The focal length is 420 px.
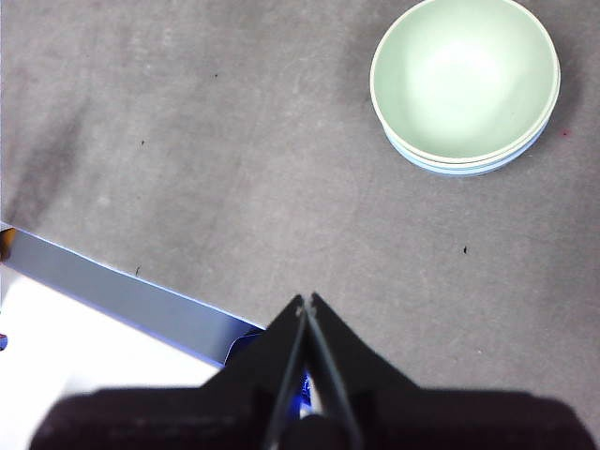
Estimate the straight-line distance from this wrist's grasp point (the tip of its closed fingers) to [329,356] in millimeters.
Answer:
43

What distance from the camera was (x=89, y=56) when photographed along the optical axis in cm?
58.1

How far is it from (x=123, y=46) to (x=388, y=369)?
0.606 metres

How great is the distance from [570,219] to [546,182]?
38mm

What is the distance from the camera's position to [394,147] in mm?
417

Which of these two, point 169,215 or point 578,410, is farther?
point 169,215

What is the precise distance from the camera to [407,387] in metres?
0.077

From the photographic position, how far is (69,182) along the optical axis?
0.540m

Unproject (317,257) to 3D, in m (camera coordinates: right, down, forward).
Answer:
(0.010, 0.033, 0.416)

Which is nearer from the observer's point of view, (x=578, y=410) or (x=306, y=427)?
(x=306, y=427)

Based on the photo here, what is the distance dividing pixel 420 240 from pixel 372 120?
5.28 inches

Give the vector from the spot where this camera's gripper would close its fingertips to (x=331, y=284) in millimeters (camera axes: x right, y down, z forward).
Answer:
(23, 33, 271)

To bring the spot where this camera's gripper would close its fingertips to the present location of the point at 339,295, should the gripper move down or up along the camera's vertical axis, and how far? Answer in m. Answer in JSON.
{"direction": "down", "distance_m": 0.043}

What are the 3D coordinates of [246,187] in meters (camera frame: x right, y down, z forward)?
(-0.067, -0.040, 0.459)

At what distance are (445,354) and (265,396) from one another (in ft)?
1.076

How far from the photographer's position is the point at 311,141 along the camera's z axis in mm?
447

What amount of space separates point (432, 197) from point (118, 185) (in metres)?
0.366

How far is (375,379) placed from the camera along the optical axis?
0.082 metres

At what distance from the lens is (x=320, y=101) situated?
0.455 meters

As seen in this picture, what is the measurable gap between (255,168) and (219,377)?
391mm

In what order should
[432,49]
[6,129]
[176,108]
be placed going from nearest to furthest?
[432,49]
[176,108]
[6,129]

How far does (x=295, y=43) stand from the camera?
481 mm

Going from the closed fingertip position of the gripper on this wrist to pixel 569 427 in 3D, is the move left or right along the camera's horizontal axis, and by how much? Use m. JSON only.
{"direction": "right", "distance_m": 0.033}

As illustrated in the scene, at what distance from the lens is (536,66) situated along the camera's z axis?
0.355 metres

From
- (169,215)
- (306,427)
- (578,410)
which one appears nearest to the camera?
(306,427)

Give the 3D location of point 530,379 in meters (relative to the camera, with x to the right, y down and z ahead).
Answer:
(0.176, 0.123, 0.336)

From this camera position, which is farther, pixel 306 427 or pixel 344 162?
pixel 344 162
